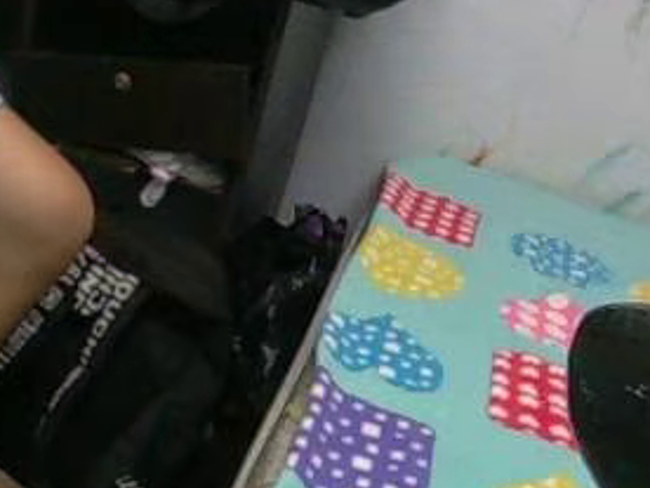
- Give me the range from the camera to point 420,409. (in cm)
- About 83.1 centimetres
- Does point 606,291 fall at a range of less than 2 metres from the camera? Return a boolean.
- True
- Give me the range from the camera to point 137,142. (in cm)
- About 112.3 centimetres
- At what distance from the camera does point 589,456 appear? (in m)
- About 0.105 metres
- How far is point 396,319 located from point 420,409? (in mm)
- About 139 millimetres
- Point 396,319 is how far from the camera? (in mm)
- About 952 millimetres
